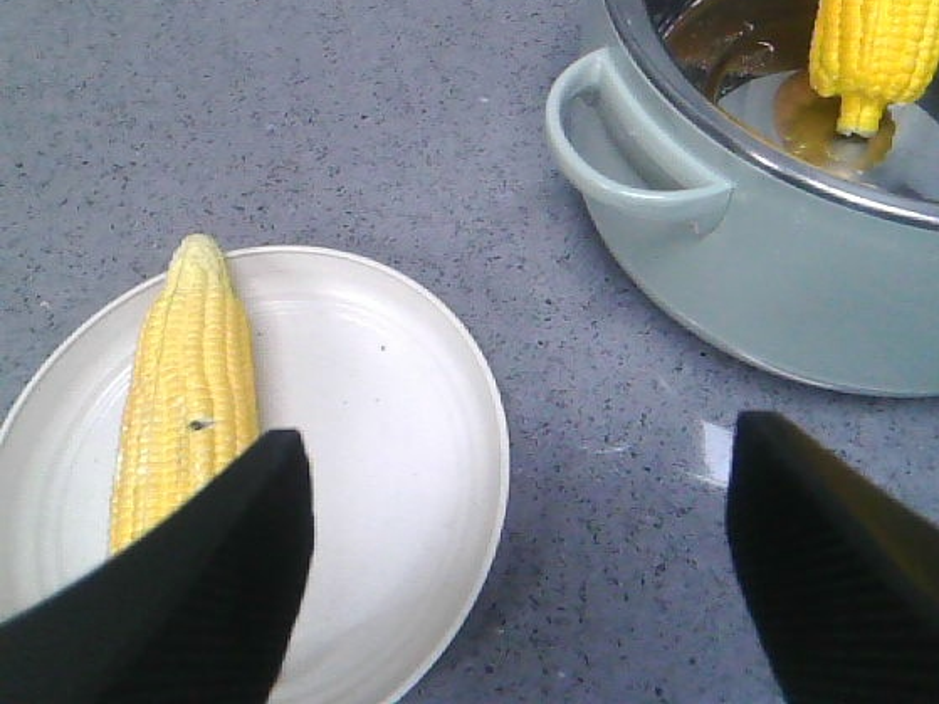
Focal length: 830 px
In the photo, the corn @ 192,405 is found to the left of the gripper.
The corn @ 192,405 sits 30.1 centimeters from the camera.
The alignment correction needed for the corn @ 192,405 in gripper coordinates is 11.5 centimeters left and 8.5 centimeters down.
